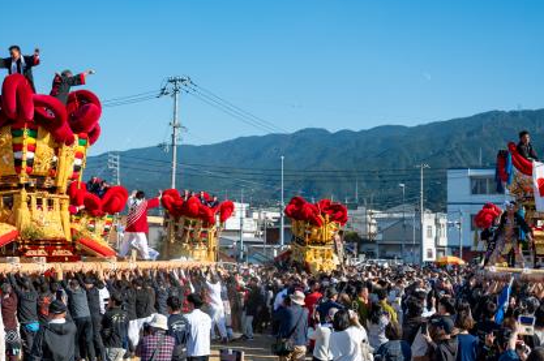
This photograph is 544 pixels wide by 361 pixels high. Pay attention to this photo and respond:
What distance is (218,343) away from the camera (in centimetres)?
1856

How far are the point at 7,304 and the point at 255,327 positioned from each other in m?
9.39

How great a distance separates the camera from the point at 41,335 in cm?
766

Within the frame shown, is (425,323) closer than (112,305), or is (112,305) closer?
(425,323)

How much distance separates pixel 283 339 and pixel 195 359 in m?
1.95

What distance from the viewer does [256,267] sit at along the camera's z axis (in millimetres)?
34790

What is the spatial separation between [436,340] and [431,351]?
121 millimetres

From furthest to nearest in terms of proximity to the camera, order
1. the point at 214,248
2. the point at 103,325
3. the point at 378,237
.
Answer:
1. the point at 378,237
2. the point at 214,248
3. the point at 103,325

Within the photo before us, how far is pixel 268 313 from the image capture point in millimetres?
19957

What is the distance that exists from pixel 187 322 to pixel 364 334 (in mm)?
2359

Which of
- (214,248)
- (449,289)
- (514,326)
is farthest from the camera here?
(214,248)

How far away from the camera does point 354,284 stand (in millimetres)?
15664

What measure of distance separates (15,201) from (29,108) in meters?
2.03

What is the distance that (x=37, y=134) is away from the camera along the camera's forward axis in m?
15.6

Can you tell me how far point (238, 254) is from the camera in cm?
5572

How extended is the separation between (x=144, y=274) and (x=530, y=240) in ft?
35.2

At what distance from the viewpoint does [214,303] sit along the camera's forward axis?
16836 mm

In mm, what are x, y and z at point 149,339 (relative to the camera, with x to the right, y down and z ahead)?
(-1303, 1691, 7960)

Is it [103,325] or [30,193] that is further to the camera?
[30,193]

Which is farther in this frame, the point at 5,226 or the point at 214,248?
the point at 214,248

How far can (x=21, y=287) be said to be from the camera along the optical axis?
12673 millimetres

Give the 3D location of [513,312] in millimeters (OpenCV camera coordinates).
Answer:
(2962, 1619, 9348)

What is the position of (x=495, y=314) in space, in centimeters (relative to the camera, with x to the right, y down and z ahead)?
(320, 193, 1090)
